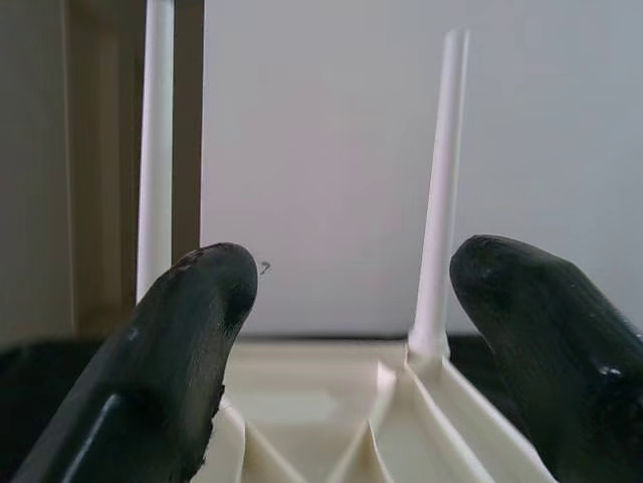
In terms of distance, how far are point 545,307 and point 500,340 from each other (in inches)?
0.57

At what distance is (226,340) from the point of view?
8.1 centimetres

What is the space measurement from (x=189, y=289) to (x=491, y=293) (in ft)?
0.19

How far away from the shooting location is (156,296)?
0.07 meters

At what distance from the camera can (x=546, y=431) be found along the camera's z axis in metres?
0.07

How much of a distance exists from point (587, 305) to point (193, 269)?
6.7cm

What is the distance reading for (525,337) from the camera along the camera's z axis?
0.07 metres

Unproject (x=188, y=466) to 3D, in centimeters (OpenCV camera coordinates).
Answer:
(-2.3, 3.6, 6.6)

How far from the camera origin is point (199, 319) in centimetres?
6.8

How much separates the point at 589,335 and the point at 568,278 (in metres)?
0.01

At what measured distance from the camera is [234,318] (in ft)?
0.28

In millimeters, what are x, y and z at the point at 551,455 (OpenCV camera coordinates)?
(37, 35, 69)

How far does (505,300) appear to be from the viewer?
3.09 inches

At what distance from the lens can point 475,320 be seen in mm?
92

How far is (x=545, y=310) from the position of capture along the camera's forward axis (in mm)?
69

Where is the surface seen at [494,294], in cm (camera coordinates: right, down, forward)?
(3.3, 1.0, 8.2)

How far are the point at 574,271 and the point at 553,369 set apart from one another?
18 millimetres
